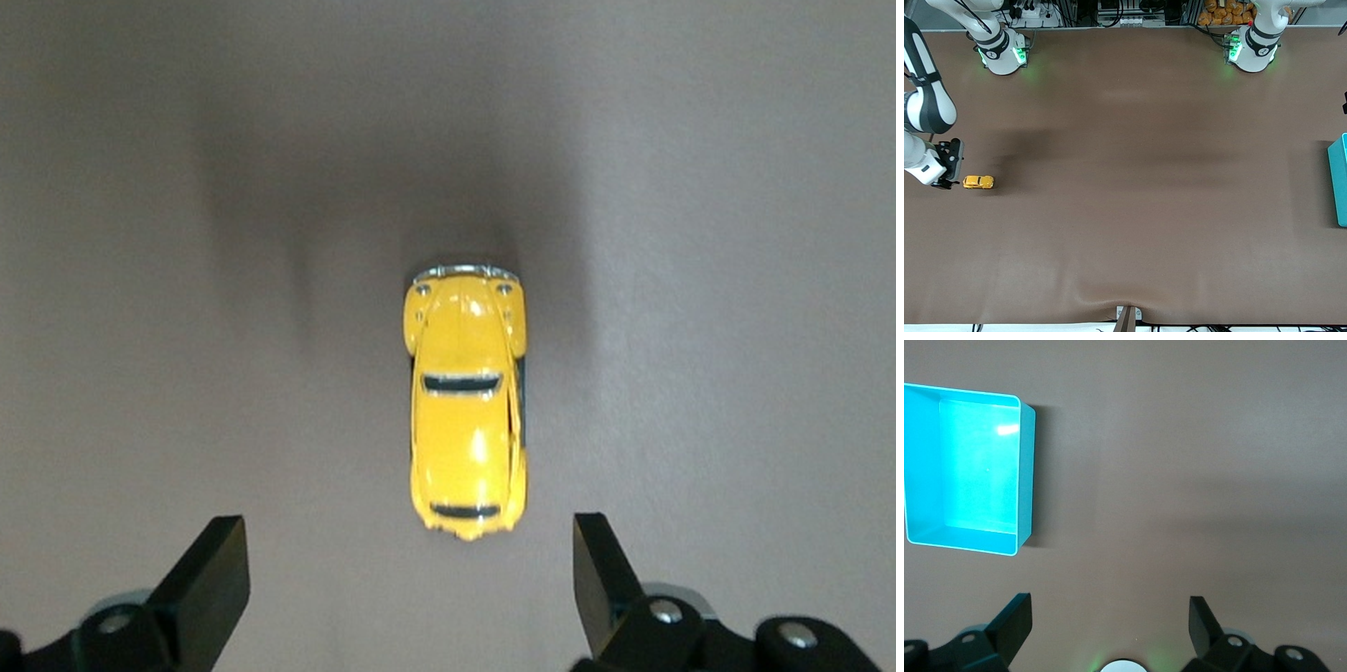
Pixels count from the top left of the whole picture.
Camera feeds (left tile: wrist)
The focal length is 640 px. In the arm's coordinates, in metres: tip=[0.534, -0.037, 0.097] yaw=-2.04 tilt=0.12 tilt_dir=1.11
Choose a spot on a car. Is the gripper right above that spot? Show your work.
Car: at (465, 402)
Where the gripper would land: (442, 447)
Offset right in the picture ≈ 0.008 m
Offset up in the picture ≈ 0.016 m
Picture right, in the arm's axes = (cos(yaw), sin(yaw)) = (cos(-2.04), sin(-2.04)) = (-0.452, -0.892)
Picture up, in the arm's axes = (-sin(yaw), cos(yaw)) = (0.892, -0.452)
Move = offset right * picture right + offset up * picture up = 0.008 * (-0.452, -0.892) + 0.016 * (0.892, -0.452) = (0.011, -0.014) m
New position = tip + move = (0.534, -0.037) + (0.011, -0.014) = (0.545, -0.051) m
Length of the move = sqrt(0.011^2 + (-0.014)^2) = 0.018 m
Lined up (within 0.02 m)? 0.018 < 0.02, so yes
